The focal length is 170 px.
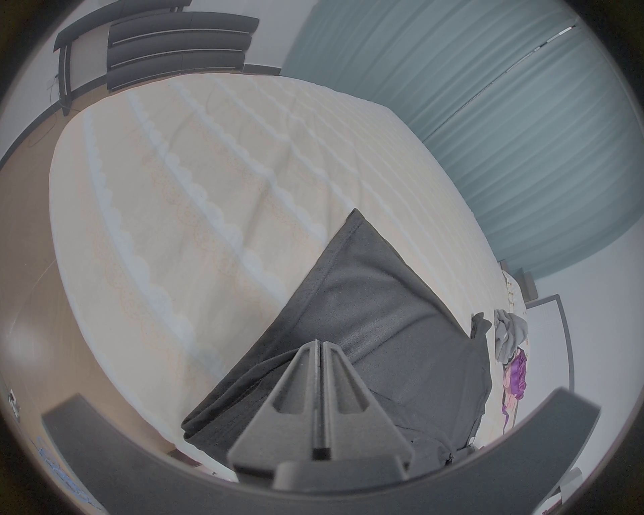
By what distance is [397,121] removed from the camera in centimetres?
79.7

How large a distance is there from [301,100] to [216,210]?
0.361 metres

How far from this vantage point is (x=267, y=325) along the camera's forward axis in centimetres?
13.3

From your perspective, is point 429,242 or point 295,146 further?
point 429,242

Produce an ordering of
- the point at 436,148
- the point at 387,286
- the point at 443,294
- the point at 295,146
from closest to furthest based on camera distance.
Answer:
the point at 387,286, the point at 295,146, the point at 443,294, the point at 436,148

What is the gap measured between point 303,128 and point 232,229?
23.7cm

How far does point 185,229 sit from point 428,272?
34.8 centimetres

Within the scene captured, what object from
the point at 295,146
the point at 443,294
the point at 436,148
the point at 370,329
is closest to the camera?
the point at 370,329

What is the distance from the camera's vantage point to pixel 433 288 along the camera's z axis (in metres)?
0.272

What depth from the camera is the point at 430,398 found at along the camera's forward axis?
0.179m

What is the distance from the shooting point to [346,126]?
35.3cm

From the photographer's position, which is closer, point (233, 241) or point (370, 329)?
point (233, 241)

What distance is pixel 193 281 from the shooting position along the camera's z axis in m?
0.113

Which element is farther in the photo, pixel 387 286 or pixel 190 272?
pixel 387 286

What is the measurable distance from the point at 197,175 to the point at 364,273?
205 millimetres

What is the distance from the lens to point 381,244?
21.3 centimetres

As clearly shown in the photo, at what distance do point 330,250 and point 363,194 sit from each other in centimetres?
13.2

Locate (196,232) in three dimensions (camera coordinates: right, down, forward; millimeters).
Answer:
(-105, -21, 126)

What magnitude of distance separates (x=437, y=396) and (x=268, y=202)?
35.4cm

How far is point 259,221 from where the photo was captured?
0.521 feet

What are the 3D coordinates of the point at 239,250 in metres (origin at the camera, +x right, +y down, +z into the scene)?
(-0.070, -0.006, 0.140)

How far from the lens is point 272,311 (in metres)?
0.138

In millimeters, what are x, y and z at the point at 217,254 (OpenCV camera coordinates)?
(-85, -2, 129)
